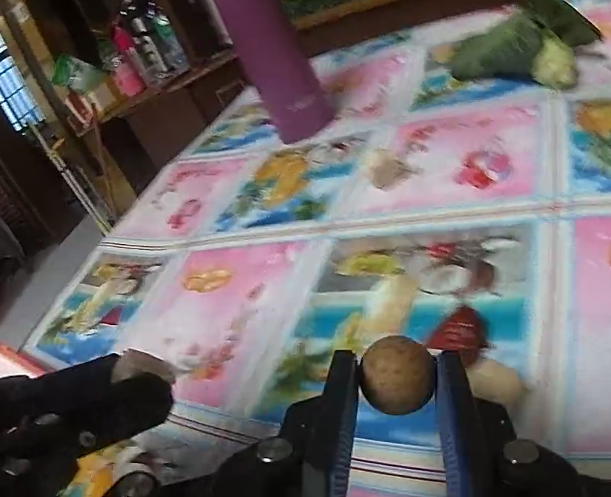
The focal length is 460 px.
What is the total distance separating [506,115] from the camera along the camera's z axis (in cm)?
31.4

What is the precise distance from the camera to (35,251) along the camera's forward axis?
3.610m

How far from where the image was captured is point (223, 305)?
29.2 cm

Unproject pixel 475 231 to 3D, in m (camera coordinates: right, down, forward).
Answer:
(0.091, -0.010, 0.235)

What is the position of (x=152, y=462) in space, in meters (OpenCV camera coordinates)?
(-0.086, 0.112, 0.217)

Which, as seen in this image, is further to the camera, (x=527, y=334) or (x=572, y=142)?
(x=572, y=142)

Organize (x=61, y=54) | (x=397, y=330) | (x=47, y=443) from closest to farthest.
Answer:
(x=47, y=443)
(x=397, y=330)
(x=61, y=54)

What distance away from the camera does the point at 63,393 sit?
12.7 cm

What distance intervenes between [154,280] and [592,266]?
1.047 feet

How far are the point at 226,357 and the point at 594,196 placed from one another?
0.733ft

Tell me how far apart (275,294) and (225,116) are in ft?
1.341

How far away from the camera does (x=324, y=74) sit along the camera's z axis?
0.532 m

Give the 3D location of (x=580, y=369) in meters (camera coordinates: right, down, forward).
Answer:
(0.104, 0.047, 0.148)

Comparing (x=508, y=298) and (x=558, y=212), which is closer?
(x=508, y=298)

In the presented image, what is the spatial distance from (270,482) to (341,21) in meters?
1.334

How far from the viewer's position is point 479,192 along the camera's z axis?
258 mm

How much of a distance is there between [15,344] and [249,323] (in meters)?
2.887

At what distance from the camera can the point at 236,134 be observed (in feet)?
1.786

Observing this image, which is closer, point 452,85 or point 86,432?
point 86,432

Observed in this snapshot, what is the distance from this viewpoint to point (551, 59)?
297mm

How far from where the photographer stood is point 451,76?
412mm

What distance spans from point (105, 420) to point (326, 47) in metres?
1.338

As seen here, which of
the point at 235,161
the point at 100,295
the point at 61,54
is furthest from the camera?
the point at 61,54
